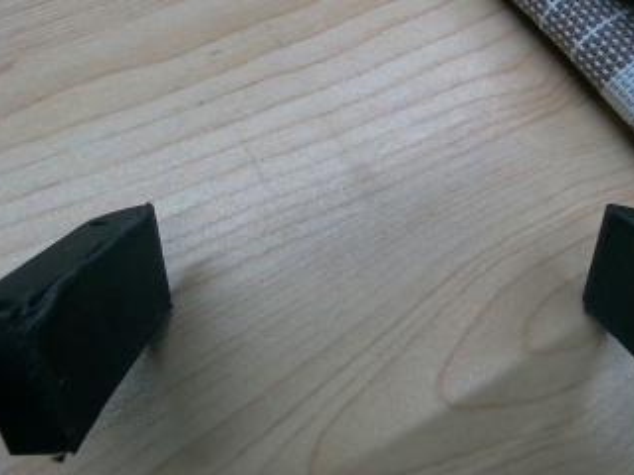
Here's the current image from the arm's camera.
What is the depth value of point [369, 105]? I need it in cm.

That's 11.5 cm.

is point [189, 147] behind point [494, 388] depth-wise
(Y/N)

Y

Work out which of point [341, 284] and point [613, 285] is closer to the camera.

That's point [613, 285].

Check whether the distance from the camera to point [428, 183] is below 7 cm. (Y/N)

N

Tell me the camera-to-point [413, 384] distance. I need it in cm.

Depth: 8.9 cm.

